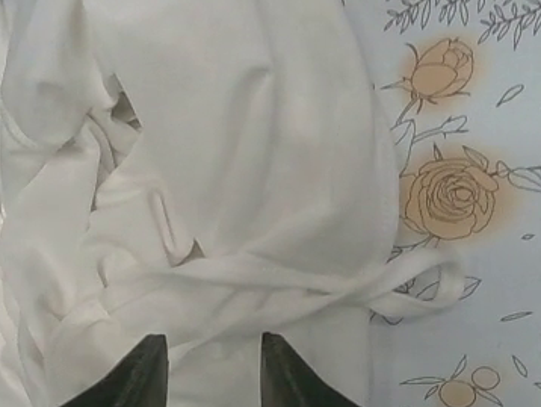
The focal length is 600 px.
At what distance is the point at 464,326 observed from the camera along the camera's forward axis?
200mm

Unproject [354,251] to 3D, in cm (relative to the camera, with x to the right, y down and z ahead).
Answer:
(2.6, 1.6, 19.2)

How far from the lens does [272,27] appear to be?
0.171m

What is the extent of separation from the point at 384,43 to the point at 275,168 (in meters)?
0.056

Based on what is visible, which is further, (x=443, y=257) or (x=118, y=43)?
(x=443, y=257)

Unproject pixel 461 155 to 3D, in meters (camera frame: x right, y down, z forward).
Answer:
(0.060, -0.015, 0.196)

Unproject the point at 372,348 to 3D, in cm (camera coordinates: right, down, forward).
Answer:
(3.6, 5.1, 20.9)

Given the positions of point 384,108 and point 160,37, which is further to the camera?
point 384,108

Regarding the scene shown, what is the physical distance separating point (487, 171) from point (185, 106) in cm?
9.6

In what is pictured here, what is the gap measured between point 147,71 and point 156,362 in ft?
0.310

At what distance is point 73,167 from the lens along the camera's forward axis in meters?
0.212

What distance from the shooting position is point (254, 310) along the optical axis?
20.3cm

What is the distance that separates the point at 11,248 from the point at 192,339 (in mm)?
80

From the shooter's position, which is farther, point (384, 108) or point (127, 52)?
point (384, 108)

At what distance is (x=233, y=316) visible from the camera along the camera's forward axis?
8.09 inches

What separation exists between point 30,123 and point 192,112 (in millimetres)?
58

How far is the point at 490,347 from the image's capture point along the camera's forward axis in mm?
198

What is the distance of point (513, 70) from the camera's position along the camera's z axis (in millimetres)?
190

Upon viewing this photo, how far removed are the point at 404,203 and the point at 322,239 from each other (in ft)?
0.106

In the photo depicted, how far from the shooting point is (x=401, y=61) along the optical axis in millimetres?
198

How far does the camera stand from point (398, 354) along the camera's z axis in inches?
8.13
